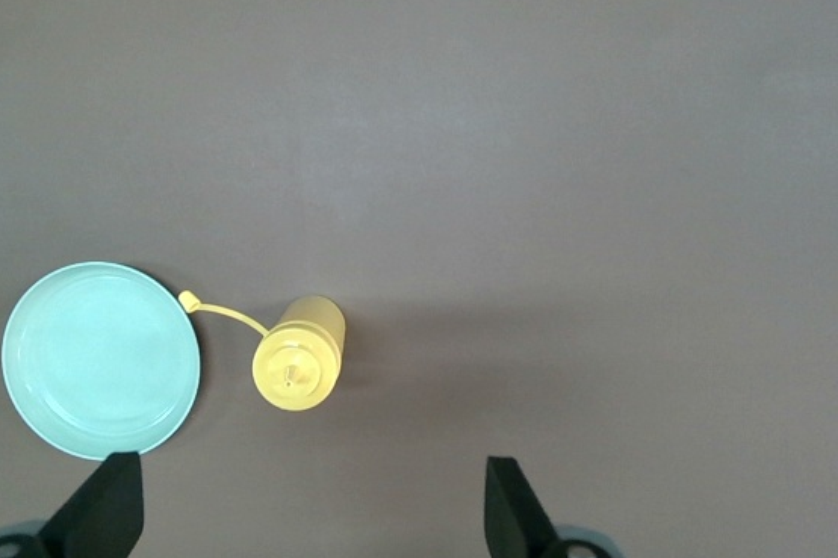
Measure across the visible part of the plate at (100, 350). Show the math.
Actual size ~ 19.6 cm
Edge pixels: (2, 360), (198, 360)
Size in the image = 198 - 2 = 196 px
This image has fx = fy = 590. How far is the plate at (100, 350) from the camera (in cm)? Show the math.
Depth = focal length * actual size / size in the image = 590 * 19.6 / 196 = 59.0 cm
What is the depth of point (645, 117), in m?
0.557
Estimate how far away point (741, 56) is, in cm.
54.9
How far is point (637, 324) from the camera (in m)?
0.572
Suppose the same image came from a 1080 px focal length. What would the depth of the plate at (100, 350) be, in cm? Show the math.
Depth = focal length * actual size / size in the image = 1080 * 19.6 / 196 = 108.0 cm
